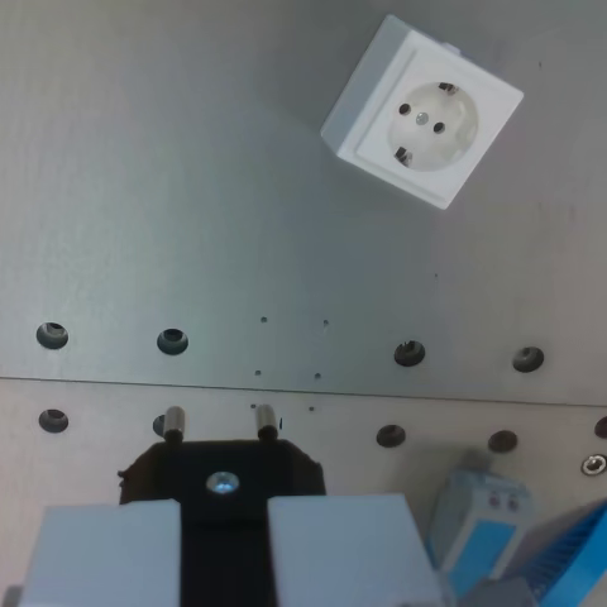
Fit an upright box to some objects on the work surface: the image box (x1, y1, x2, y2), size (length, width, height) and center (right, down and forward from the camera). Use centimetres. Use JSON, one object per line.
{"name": "white power socket", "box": [321, 15, 524, 209], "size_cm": [6.1, 6.0, 5.4], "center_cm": [5.0, -9.1, 37.2]}
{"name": "blue and gray box", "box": [427, 470, 535, 598], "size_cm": [8.2, 4.3, 4.0], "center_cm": [10.4, 13.9, 50.5]}

